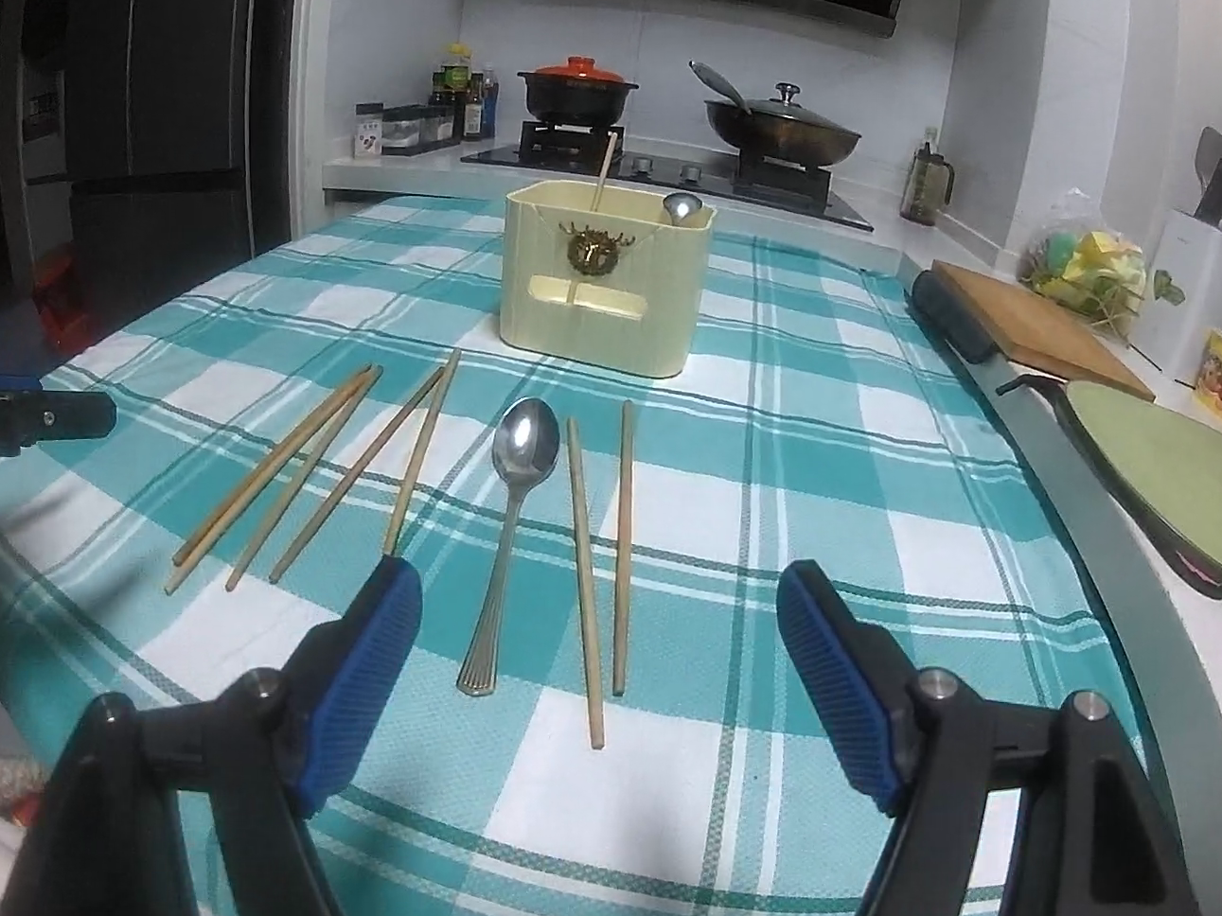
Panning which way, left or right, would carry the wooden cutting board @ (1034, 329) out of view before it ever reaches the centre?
left
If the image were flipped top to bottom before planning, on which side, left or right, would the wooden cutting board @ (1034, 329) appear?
right
